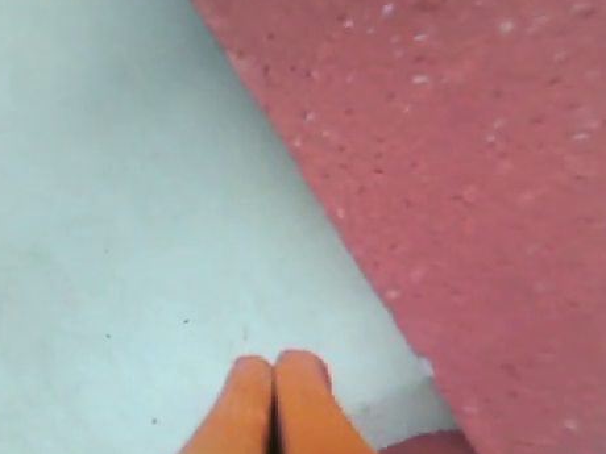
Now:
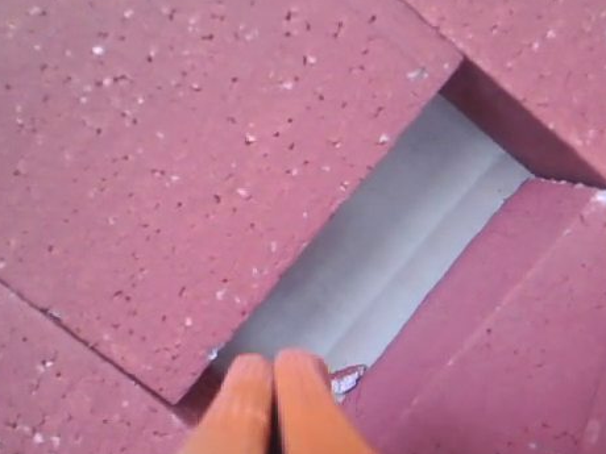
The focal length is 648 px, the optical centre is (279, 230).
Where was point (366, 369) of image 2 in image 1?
out of view
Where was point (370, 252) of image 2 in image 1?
out of view
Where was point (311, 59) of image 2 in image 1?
out of view
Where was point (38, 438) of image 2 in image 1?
out of view
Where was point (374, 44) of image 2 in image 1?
out of view
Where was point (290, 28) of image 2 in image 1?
out of view
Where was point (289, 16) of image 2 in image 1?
out of view
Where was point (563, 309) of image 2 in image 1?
out of view
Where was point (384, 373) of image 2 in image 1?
out of view
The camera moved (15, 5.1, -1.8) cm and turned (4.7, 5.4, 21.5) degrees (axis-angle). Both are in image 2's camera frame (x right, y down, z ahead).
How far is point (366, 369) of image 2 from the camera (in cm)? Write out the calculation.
In image 1: out of view, so can't triangulate
Estimated depth ≈ 22.4 cm
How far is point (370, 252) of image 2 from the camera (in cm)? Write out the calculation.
In image 1: out of view, so can't triangulate
Estimated depth ≈ 22.0 cm
